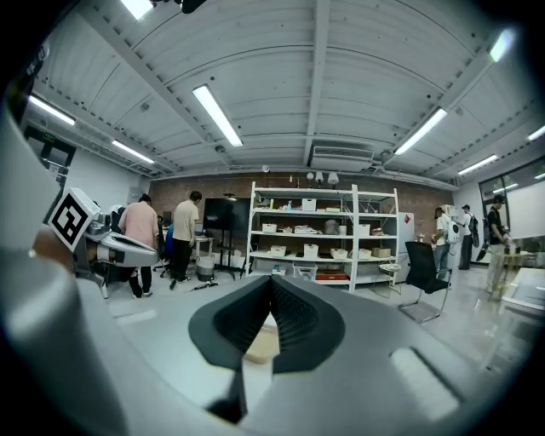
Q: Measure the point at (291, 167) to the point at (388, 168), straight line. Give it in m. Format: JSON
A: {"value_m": 2.72}
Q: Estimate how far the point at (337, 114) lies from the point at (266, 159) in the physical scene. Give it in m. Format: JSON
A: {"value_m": 2.08}
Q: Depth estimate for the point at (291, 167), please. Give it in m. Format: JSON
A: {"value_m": 3.09}
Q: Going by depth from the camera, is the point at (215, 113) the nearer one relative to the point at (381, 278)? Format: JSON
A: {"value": true}
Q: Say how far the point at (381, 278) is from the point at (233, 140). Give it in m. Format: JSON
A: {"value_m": 3.98}
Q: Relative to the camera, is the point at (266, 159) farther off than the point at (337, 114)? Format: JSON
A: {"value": true}
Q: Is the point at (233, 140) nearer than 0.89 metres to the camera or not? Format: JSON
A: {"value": false}
